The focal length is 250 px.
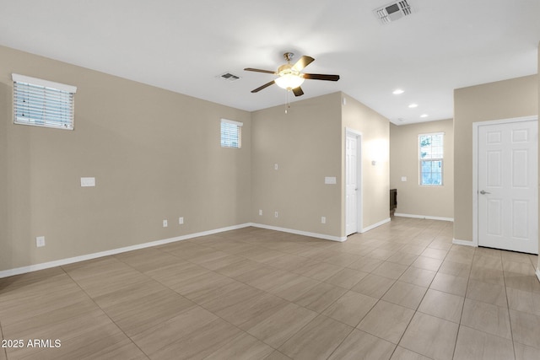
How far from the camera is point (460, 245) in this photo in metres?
4.63

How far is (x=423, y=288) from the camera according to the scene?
2.87m

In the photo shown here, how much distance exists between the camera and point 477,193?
4.54m

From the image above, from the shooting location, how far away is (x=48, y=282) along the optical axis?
308 centimetres

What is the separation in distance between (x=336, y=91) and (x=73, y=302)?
5.08 meters

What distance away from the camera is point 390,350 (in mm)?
1845

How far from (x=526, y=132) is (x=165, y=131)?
6.30 metres

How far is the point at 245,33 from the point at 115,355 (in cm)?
329

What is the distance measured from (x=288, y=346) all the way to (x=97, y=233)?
3592 millimetres

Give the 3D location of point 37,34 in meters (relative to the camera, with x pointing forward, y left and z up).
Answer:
(2.96, 2.75, 1.73)

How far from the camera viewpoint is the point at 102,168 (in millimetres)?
4051

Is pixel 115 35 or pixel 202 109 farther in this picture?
pixel 202 109

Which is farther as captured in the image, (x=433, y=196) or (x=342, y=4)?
(x=433, y=196)

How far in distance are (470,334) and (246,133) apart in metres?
5.54

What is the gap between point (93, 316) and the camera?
7.66ft

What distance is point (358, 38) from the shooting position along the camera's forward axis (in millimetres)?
3008

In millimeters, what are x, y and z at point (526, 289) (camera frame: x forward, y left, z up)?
(2848, -2918, -1250)

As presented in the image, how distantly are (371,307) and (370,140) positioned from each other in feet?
14.8

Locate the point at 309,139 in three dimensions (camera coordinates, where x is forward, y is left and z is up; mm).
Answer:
(5430, -852, 880)

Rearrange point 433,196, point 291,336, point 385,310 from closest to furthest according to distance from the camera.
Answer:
point 291,336
point 385,310
point 433,196

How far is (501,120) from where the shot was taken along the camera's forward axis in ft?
14.1

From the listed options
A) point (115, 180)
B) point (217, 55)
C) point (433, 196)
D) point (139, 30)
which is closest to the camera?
point (139, 30)
